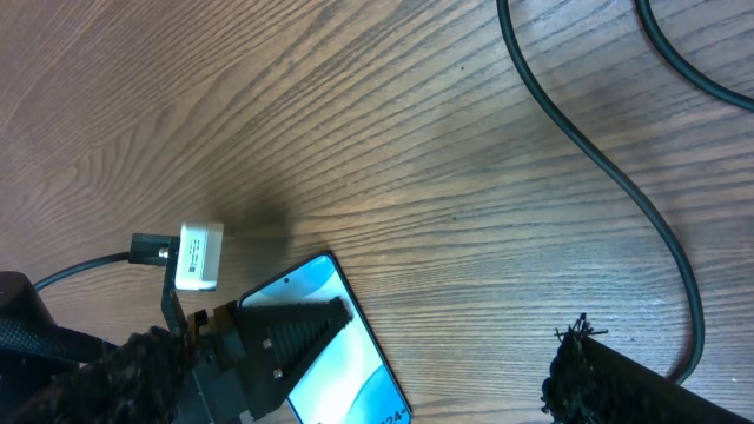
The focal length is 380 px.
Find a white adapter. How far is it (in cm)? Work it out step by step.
Position in the image: (197, 266)
Edges: (195, 289), (202, 223)
Apparent size = √((202 - 195)² + (289 - 223)²) = 66 px
Actual size ≈ 3.9 cm
Distance from the camera = focal length × actual size / apparent size = 380 × 3.9 / 66 = 22.5 cm
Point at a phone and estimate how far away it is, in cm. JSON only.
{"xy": [346, 392], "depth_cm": 28.8}
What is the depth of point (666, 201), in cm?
18.4
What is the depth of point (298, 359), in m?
0.251
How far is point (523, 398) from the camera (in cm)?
25.8
